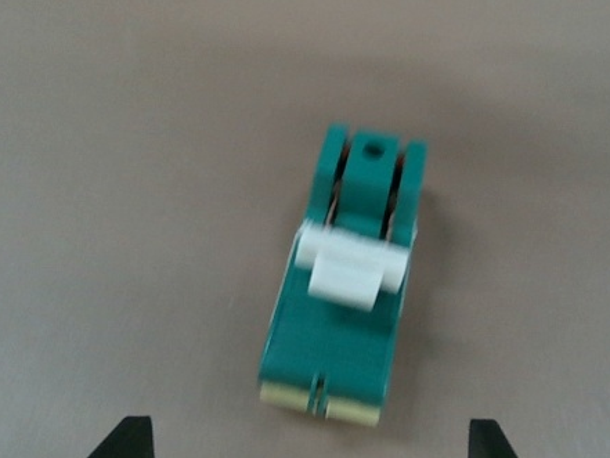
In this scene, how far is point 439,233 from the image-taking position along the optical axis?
0.804ft

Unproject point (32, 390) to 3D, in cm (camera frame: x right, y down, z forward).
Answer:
(-9.8, 5.8, 19.8)

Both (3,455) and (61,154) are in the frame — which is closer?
(3,455)

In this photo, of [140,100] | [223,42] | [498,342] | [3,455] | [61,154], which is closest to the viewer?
[3,455]

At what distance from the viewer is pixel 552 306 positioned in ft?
0.73

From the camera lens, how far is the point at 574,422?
0.631ft

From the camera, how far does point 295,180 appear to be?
262 millimetres

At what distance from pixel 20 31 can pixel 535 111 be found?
0.30 metres

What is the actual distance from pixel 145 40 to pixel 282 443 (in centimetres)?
24.5

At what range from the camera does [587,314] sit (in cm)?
22.1

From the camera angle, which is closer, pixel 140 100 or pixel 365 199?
pixel 365 199

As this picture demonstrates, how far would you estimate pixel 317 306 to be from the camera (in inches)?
7.35

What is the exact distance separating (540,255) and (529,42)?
170mm

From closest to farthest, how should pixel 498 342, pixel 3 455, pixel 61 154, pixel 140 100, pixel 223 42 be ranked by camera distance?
pixel 3 455 → pixel 498 342 → pixel 61 154 → pixel 140 100 → pixel 223 42

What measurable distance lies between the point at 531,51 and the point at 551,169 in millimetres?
103

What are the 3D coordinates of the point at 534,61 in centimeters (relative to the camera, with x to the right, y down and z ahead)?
(14.4, -10.5, 32.7)

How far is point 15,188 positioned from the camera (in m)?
0.25

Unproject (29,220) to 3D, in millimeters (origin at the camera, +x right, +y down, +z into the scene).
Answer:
(-120, -3, 244)

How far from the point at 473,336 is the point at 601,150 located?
0.475 ft

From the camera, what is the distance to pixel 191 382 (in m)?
0.20

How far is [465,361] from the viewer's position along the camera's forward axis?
0.21m

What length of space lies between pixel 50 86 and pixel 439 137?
209 millimetres

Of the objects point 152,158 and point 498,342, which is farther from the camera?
point 152,158
